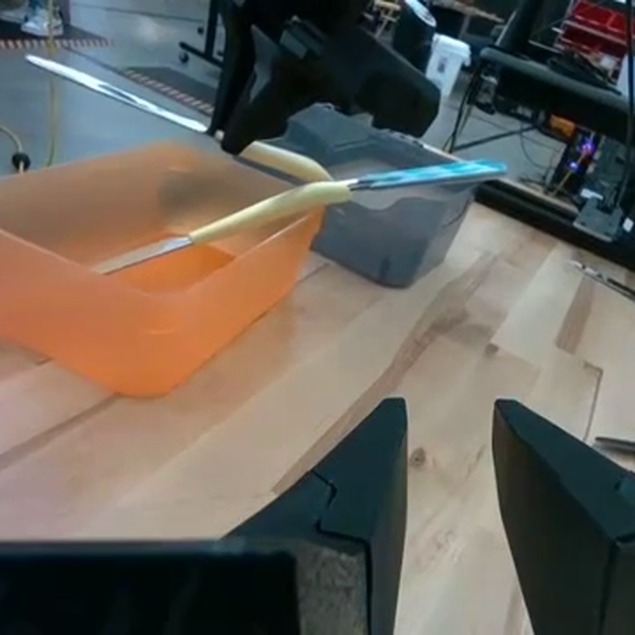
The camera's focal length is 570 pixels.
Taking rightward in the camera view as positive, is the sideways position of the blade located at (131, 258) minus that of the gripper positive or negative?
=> Negative
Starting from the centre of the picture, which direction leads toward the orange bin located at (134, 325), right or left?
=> Left
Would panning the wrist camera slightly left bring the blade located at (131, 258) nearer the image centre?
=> Yes
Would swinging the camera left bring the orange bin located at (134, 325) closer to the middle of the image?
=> Yes
